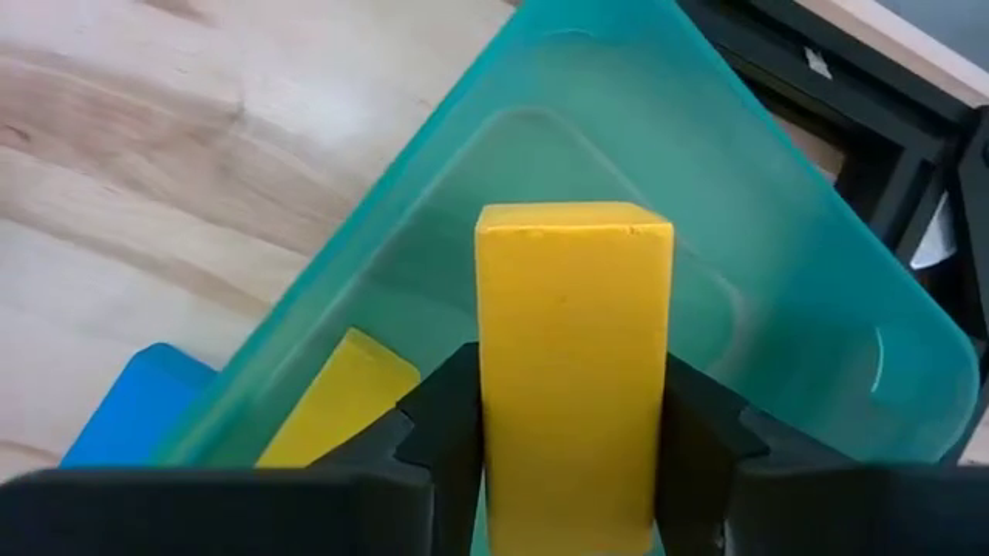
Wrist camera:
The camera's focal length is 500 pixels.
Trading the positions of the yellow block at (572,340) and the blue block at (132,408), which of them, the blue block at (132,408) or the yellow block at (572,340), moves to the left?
the yellow block
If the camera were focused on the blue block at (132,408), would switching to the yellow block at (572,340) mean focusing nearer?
yes
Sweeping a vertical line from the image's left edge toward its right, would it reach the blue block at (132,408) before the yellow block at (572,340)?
yes
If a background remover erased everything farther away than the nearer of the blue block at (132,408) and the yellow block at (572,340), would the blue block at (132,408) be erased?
yes
